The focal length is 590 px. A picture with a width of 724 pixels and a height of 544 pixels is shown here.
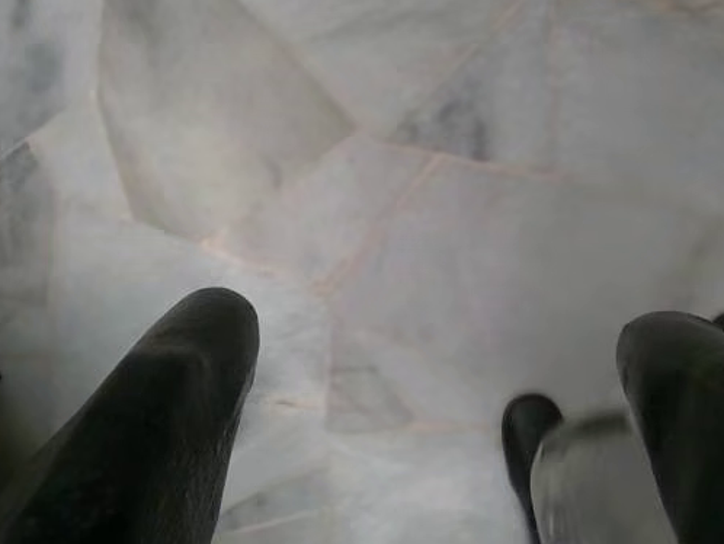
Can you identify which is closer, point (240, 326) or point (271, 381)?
point (240, 326)

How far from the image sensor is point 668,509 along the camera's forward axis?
3.74 inches

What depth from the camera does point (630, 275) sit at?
0.596 m

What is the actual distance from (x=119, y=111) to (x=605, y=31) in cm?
52.1

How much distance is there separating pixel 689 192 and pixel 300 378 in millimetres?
449

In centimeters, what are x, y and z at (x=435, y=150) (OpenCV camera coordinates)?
(7.7, -12.6, 62.2)

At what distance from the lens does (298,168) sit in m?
0.639

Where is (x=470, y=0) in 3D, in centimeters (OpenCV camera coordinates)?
(11.3, -28.1, 62.3)

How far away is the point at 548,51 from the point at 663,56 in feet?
0.386

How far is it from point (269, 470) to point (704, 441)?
0.615 metres

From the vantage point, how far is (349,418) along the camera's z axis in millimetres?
626

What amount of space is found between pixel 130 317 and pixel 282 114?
0.274m

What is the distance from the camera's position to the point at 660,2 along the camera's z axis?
0.601 meters

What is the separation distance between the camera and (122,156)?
0.667m

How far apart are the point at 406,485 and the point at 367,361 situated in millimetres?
137

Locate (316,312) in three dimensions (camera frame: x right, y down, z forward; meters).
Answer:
(-0.047, 0.043, 0.633)

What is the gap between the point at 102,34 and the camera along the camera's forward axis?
677 millimetres

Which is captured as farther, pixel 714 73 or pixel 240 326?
pixel 714 73

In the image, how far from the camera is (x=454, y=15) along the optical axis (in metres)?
0.625

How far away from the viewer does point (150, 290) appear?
658 mm

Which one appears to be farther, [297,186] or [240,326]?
[297,186]
